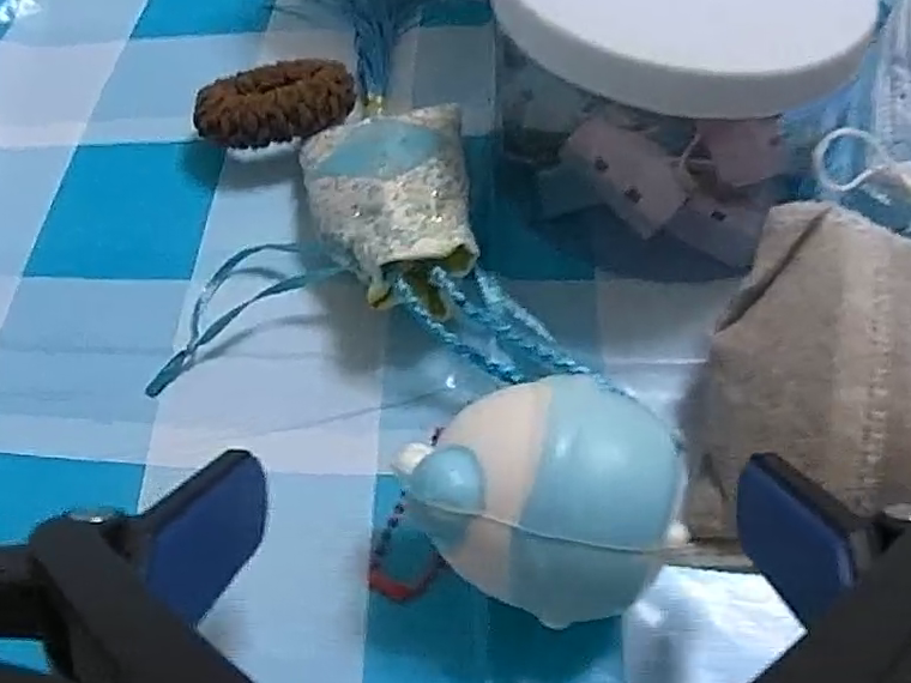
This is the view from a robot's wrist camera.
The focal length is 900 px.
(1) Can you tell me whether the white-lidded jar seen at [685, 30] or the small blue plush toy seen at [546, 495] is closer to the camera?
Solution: It's the small blue plush toy.
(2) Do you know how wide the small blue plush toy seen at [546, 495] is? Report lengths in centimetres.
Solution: Looks like 4.6 cm.
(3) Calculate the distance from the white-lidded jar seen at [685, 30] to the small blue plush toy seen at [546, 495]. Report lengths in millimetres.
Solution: About 105 mm, straight-line.
